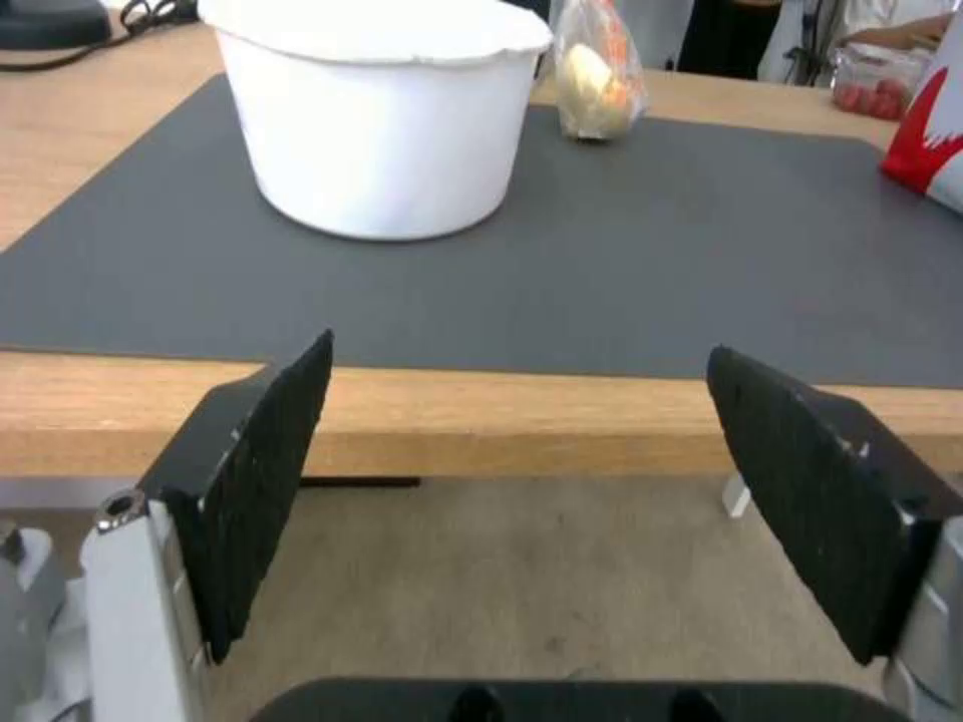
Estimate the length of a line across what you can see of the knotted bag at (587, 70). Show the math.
Actual span ≈ 8.7 cm
Opposite edges: (553, 73), (641, 66)
Span in pixels = √((641 - 553)² + (73 - 66)²) = 88 px
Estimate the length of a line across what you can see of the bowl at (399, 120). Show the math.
Actual span ≈ 17.8 cm
Opposite edges: (239, 120), (523, 120)
Span in pixels = 523 - 239 = 284 px
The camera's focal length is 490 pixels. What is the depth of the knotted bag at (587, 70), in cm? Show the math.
Depth = focal length · actual span / span in pixels = 490 · 8.7 / 88 = 48.4 cm
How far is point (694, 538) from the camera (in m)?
1.208
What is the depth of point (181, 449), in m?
0.084
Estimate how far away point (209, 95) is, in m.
0.474
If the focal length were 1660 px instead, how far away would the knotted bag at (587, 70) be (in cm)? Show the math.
Depth = focal length · actual span / span in pixels = 1660 · 8.7 / 88 = 164.1 cm
